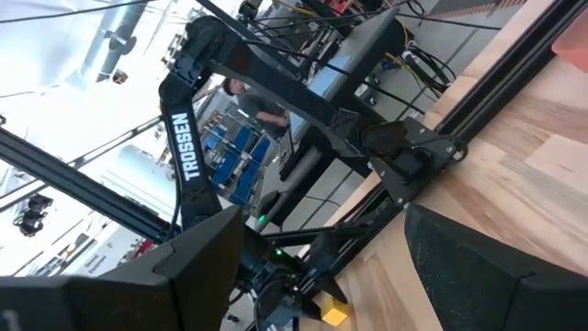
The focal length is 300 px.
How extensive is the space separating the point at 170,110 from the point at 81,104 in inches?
145.59

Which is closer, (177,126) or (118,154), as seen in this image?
(177,126)

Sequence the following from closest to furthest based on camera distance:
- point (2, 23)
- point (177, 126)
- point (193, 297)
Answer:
point (193, 297) → point (177, 126) → point (2, 23)

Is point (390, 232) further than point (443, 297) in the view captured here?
Yes

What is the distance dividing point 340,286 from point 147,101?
13.208 ft

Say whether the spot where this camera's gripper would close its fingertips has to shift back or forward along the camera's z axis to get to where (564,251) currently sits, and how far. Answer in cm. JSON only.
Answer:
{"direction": "forward", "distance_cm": 15.8}

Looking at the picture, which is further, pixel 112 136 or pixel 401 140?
pixel 112 136

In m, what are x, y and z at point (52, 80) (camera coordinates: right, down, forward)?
(-2.511, -0.896, 3.031)

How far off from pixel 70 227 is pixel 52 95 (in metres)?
1.655

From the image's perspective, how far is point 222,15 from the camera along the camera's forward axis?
67.9 centimetres

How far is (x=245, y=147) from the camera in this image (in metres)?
4.940

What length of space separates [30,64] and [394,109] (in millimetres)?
3338

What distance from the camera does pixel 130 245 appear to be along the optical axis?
389.0cm

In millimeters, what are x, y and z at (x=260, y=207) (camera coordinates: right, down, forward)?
(-124, 132, 1000)

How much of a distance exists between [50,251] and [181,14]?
3.311 metres

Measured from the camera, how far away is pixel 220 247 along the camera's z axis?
8.3 centimetres

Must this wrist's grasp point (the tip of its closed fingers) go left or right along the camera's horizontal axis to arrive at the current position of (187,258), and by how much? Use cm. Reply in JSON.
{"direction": "left", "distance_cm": 3.5}

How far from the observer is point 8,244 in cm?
339.9

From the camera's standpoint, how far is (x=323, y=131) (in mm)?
468

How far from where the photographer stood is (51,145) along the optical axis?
3302mm

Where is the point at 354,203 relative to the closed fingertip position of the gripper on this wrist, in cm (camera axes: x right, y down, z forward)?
(11.4, 6.1, 55.2)

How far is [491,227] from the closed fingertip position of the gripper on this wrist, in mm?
321

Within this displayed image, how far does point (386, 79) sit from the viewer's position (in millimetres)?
3465

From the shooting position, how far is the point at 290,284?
16.35 inches

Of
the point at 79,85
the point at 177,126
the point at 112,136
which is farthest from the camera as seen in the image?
the point at 112,136

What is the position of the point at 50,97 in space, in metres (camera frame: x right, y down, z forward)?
(-2.619, -0.742, 3.138)

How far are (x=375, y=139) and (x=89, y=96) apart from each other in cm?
380.4
